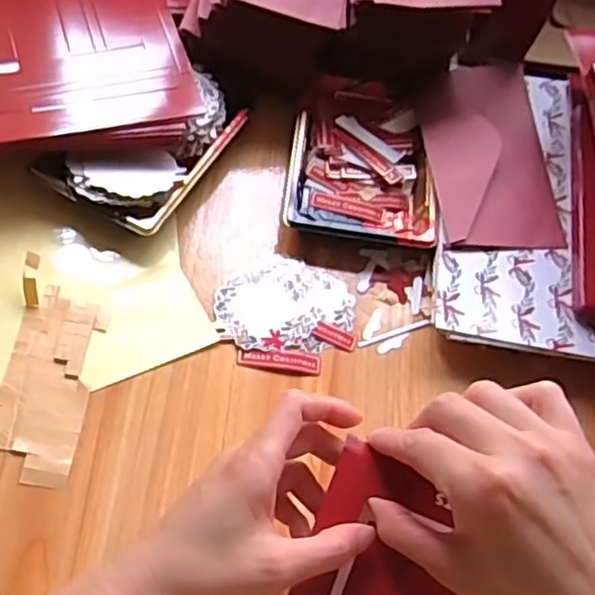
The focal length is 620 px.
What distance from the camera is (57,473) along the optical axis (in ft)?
1.182

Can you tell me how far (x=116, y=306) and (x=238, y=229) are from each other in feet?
0.383

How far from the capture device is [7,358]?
401mm

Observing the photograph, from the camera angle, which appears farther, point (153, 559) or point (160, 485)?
point (160, 485)

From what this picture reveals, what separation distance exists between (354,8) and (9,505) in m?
0.452

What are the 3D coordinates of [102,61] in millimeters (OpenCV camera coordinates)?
(-154, -176, 508)

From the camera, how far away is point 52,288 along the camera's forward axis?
438mm

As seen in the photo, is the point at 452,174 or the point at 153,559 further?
the point at 452,174

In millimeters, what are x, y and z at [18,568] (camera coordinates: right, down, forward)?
(-165, 160, 323)

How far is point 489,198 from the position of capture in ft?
1.685

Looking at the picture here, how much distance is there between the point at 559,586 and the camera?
24.6 cm

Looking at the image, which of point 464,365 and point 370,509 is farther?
point 464,365

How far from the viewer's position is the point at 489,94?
58.6cm

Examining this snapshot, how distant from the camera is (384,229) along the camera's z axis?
52.4cm

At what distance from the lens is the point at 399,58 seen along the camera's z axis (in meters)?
0.570

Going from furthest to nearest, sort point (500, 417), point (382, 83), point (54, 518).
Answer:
point (382, 83) → point (54, 518) → point (500, 417)

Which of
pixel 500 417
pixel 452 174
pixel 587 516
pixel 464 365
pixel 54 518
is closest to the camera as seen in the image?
pixel 587 516

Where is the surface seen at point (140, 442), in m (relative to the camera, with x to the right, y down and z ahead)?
(-0.103, 0.095, 0.387)

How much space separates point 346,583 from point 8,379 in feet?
0.840

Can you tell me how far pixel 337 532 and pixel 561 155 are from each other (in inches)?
15.21

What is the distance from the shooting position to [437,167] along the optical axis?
532 mm

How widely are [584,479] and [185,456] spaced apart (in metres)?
0.224

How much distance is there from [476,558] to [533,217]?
32.2 cm
